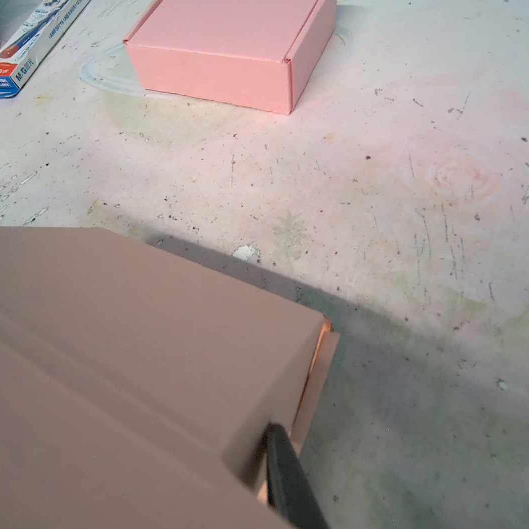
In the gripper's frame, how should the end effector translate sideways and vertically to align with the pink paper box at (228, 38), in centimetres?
0.6 to the left, then 10.6 up

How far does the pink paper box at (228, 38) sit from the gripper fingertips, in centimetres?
26.1

